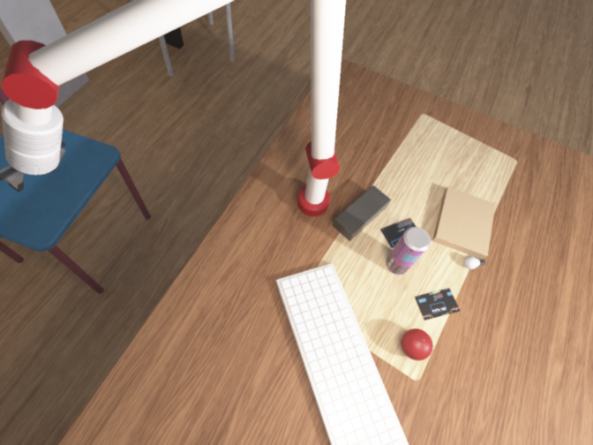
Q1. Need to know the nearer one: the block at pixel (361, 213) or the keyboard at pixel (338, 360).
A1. keyboard

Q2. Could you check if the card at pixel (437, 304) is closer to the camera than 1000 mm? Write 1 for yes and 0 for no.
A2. 1

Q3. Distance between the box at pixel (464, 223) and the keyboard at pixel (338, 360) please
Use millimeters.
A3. 440

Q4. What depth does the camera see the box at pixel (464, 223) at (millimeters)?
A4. 890

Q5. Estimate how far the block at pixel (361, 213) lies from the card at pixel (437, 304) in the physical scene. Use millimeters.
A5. 255

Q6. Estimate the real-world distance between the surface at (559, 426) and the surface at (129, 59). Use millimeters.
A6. 2542

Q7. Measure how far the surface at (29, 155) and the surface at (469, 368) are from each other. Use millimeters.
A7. 855

